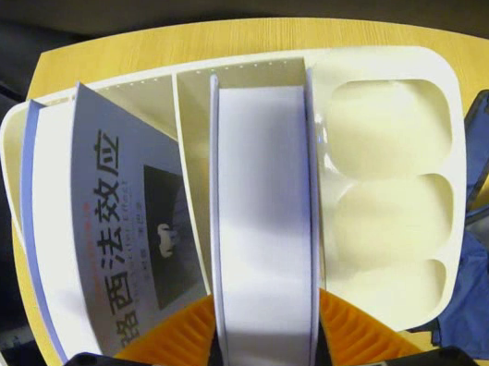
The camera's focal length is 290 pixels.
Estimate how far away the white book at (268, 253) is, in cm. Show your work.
Physical size: about 3.7 cm
Opposite edges: (212, 255), (317, 252)
Size in the image = sqrt((317 - 212)^2 + (255 - 252)^2) = 105 px
Depth = focal length * physical size / size in the image = 290 * 3.7 / 105 = 10.2 cm
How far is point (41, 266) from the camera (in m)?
0.093
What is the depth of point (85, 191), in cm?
10.5
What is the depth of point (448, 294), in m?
0.155
